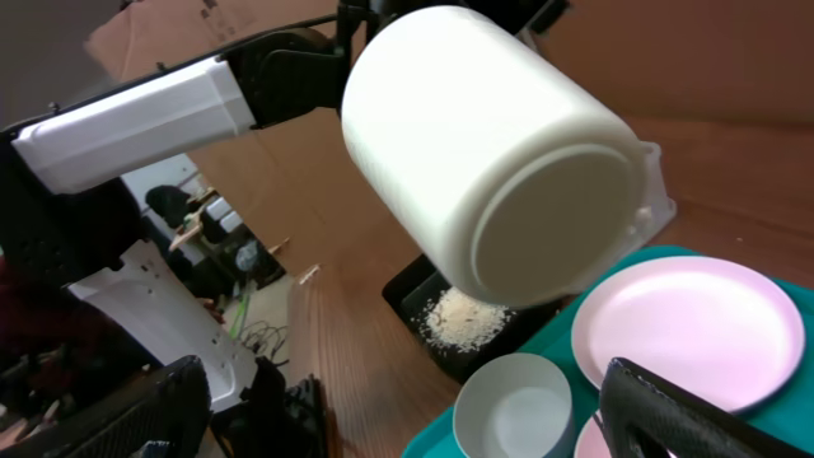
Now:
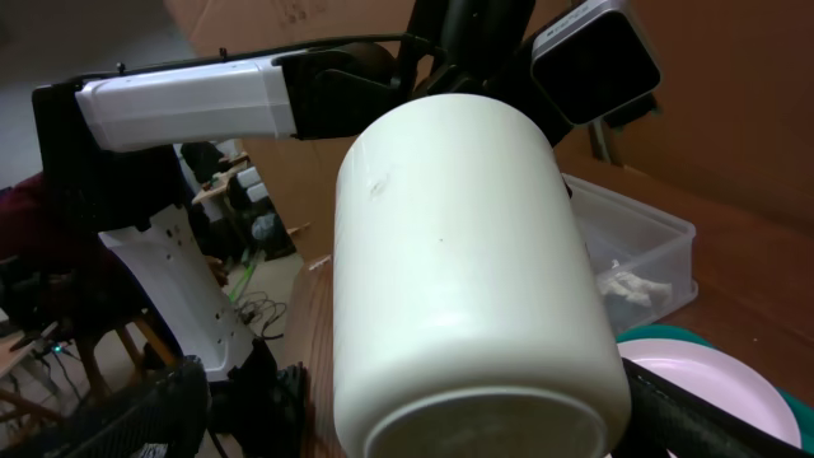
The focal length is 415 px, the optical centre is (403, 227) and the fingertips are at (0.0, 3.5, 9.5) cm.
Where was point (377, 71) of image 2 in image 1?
[319, 47]
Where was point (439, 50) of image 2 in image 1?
[372, 13]
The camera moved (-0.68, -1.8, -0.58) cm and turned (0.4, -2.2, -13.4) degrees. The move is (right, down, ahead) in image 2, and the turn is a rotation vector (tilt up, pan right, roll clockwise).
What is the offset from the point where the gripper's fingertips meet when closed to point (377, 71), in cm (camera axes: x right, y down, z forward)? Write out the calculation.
Match in image 1: (319, 47)
Lens distortion: small
Without the rotation = (319, 47) rotated by (-0.4, 2.2, 13.4) degrees = (379, 39)
Shift in y = 39 - 71 = -32 px
Pixels from centre = 39 - 227 = -188 px
Depth = (focal length * move down - pixels from centre * move ahead) / shift = (415 * (-1.8) - (-188) * (-0.58)) / (-32) = (-747 - 109.04) / (-32) = -856.04 / (-32) = 26.8 cm
Right of the camera = (x - centre x) * depth / focal length = (377 - 403) * 26.8 / 415 = -1.7 cm
Down from the camera = (y - centre y) * depth / focal length = (71 - 227) * 26.8 / 415 = -10.1 cm
From the fingertips = (right, down, depth) - fingertips = (-1.7, -10.1, 26.8) - (0.0, 3.5, 9.5) = (-1.7, -13.6, 17.3) cm
Would the fingertips close on that exact spot? no
